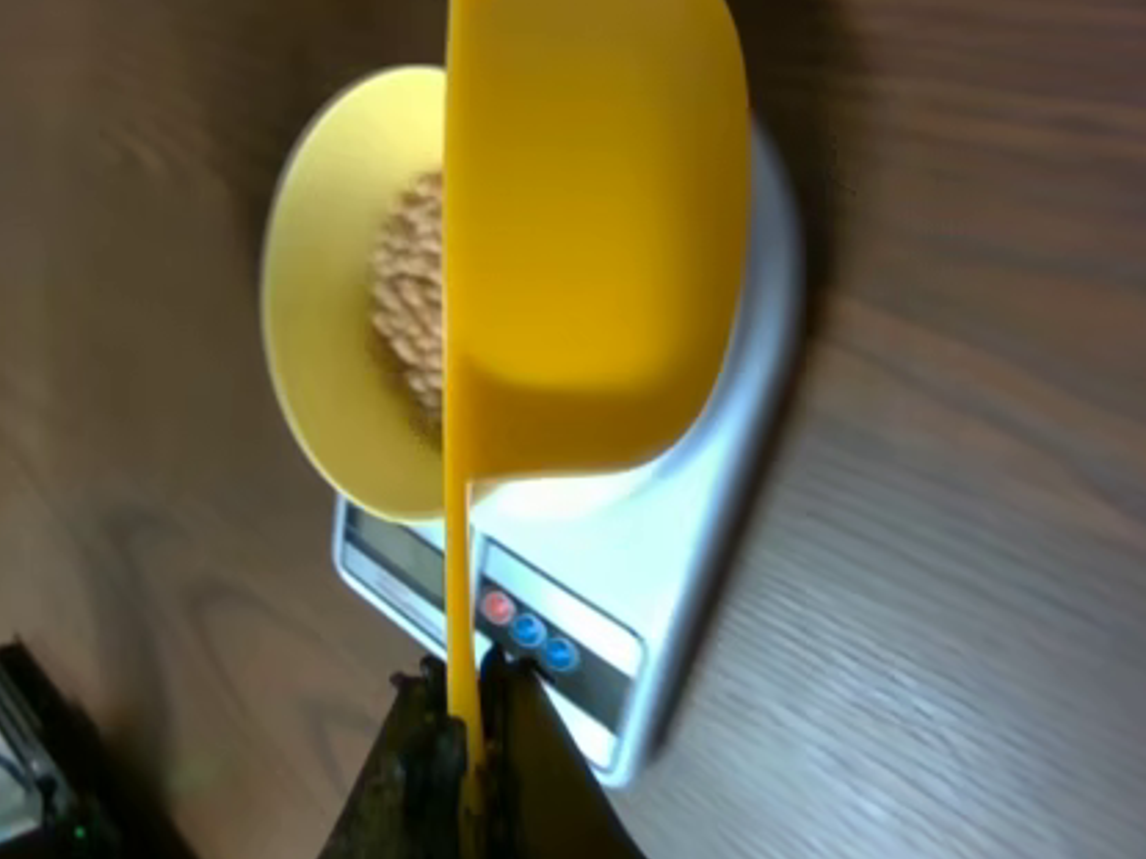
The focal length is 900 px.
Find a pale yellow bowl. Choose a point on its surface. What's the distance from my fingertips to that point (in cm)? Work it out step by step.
Where the fingertips would meet: pixel (442, 753), depth ≈ 9.5 cm
Pale yellow bowl: pixel (371, 147), depth ≈ 25.5 cm
Forward = object depth - fingertip depth = 25.5 - 9.5 = 16.0 cm
Right of the fingertips ≈ -2.1 cm
Down from the fingertips ≈ -11.3 cm
Total distance = √(forward² + right² + down²) = √(16.0² + (-2.1)² + (-11.3)²) = 19.7 cm
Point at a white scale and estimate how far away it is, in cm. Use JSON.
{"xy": [603, 551], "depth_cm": 27.0}
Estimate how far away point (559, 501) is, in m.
0.273
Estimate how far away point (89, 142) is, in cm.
53.4
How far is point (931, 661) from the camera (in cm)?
22.9
